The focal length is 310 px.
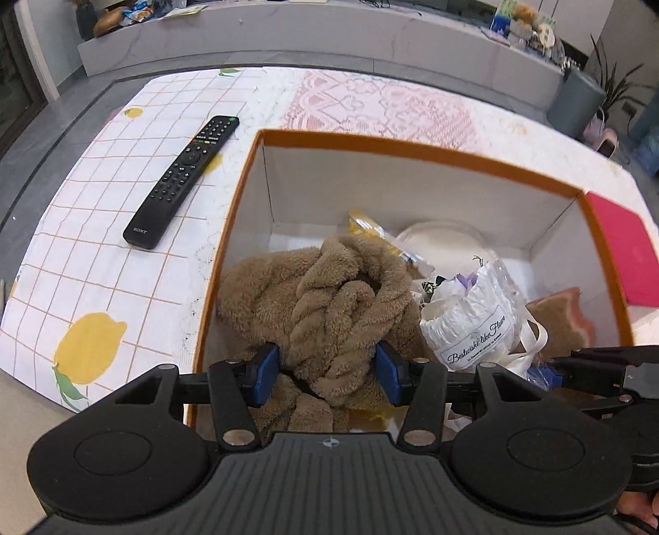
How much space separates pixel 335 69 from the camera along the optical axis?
1.255 meters

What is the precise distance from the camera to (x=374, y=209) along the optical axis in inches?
10.69

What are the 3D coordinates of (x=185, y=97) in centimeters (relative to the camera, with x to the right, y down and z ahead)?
(-24.4, -30.2, 41.4)

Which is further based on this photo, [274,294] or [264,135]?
[264,135]

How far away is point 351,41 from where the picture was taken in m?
1.236

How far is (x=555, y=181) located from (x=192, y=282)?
1.117 ft

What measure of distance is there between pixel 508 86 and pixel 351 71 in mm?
892

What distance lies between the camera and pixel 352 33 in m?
1.192

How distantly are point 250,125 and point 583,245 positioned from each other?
415mm

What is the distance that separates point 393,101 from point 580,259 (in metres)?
0.362

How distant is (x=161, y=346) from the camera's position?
0.234 m

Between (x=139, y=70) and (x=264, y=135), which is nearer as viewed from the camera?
(x=264, y=135)

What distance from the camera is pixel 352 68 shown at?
125.2cm

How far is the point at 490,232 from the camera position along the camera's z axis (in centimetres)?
28.3

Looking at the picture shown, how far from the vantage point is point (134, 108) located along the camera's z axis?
403 mm

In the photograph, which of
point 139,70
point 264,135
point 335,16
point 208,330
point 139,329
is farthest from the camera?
point 139,70

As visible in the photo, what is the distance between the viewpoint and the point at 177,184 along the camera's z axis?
302 mm

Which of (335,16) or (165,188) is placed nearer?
(165,188)

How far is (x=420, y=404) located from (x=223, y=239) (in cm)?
13.1

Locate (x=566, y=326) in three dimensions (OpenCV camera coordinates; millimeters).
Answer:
(169, 36, 171)

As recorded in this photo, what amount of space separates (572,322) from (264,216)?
25.8 cm

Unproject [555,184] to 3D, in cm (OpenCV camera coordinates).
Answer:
(20.0, -8.1, 21.1)

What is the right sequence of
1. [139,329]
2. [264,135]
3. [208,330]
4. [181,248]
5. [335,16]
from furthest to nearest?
[335,16] → [181,248] → [139,329] → [264,135] → [208,330]
